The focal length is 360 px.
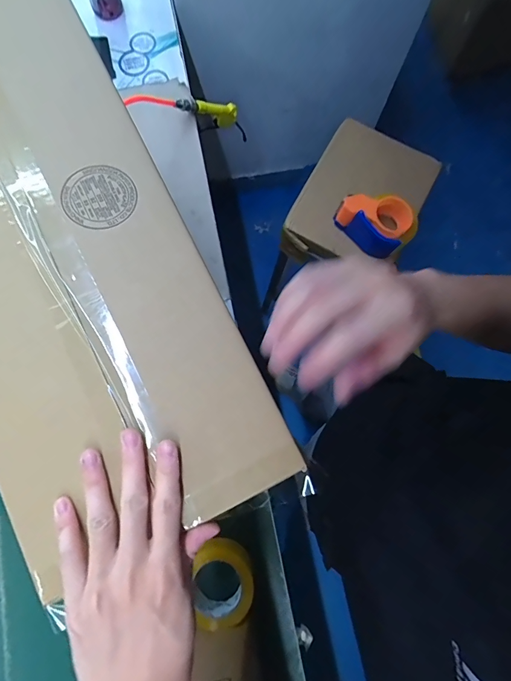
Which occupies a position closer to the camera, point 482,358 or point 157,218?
point 157,218

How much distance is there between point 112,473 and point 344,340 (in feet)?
0.634

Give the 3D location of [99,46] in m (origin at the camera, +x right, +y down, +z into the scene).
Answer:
(-0.343, -0.649, 0.795)

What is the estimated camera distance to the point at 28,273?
28.8 centimetres

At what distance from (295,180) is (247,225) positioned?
0.261 m

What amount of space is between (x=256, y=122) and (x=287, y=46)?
0.844ft

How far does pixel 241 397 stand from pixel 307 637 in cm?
52.8

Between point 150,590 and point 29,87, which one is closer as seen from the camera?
point 150,590

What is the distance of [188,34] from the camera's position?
1.237m

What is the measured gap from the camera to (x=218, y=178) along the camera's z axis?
4.752 ft

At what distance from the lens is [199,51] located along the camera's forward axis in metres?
1.256

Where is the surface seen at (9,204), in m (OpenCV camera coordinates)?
(-0.202, -0.112, 0.296)

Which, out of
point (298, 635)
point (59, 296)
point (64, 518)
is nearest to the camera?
point (64, 518)

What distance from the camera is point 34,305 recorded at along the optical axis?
0.285 m

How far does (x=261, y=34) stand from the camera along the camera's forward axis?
110.3 cm

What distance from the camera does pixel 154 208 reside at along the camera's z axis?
311 mm

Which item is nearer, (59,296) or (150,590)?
(150,590)

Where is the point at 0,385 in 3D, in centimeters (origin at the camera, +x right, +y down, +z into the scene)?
(-19.9, 3.5, 28.1)

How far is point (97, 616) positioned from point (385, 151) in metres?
0.959

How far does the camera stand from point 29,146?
30.9 centimetres

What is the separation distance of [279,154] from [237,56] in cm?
32.6

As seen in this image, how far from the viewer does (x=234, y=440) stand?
0.955ft

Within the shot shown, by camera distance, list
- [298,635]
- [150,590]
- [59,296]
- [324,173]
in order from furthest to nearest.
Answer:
1. [324,173]
2. [298,635]
3. [59,296]
4. [150,590]
